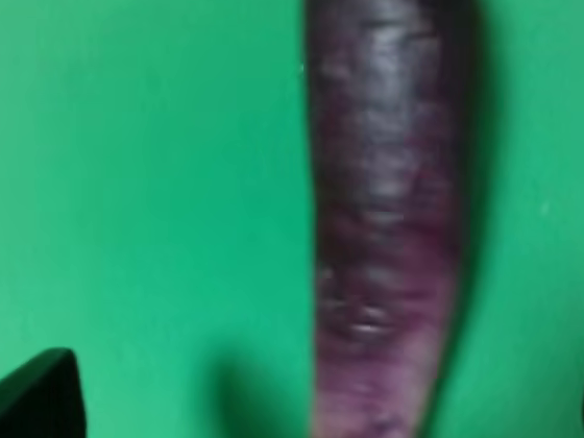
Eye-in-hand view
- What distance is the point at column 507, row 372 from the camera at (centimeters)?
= 17.3
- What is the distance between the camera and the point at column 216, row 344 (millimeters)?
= 176
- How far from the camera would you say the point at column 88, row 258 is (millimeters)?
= 179
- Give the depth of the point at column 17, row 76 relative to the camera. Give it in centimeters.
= 18.6
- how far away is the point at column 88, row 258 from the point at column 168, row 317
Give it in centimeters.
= 2.8
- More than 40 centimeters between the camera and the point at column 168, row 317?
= No.
